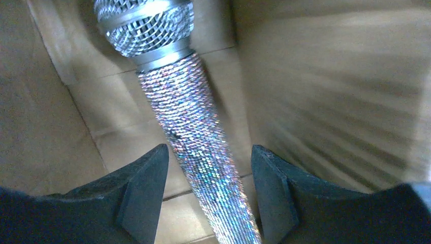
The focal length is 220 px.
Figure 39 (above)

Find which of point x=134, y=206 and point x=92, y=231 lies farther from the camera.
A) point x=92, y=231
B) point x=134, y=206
B) point x=134, y=206

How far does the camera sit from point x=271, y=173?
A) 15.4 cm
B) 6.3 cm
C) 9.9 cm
C) 9.9 cm

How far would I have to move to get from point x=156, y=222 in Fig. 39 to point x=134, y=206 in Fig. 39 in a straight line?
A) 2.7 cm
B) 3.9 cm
B) 3.9 cm

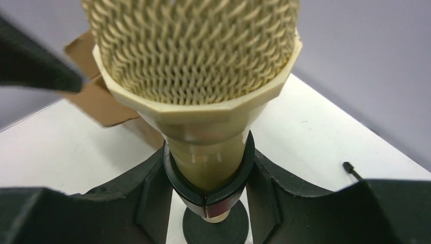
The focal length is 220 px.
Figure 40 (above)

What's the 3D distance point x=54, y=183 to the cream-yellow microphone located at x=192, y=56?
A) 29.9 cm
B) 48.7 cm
B) 48.7 cm

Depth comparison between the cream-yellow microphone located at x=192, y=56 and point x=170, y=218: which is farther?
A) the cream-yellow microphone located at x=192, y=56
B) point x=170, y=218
B) point x=170, y=218

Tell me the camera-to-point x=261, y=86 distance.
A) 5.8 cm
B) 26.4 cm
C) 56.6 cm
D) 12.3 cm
A) 5.8 cm

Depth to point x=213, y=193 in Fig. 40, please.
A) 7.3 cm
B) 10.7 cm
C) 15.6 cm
B) 10.7 cm

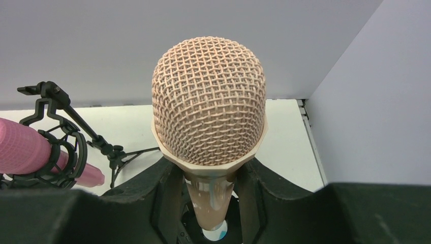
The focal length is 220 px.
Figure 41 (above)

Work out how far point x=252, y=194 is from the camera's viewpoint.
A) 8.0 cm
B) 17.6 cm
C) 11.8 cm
A) 8.0 cm

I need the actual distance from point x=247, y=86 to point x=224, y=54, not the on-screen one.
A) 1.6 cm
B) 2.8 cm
A) 1.6 cm

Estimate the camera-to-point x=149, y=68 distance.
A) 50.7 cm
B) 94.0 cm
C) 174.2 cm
A) 50.7 cm

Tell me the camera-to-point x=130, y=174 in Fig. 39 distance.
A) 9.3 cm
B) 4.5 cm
A) 9.3 cm

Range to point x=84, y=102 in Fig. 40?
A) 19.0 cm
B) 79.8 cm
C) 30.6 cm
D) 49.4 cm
C) 30.6 cm

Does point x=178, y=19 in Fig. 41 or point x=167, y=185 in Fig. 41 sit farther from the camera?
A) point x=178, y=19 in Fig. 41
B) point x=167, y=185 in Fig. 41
A) point x=178, y=19 in Fig. 41

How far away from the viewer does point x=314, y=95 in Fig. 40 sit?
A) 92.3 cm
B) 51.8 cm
B) 51.8 cm

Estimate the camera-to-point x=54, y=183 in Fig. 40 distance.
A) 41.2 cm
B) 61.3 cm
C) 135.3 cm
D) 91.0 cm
A) 41.2 cm

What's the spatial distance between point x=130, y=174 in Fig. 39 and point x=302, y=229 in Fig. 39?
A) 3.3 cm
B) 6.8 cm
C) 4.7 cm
B) 6.8 cm

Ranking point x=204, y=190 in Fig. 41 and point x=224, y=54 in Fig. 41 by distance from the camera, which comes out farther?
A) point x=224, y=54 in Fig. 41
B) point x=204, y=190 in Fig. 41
B) point x=204, y=190 in Fig. 41

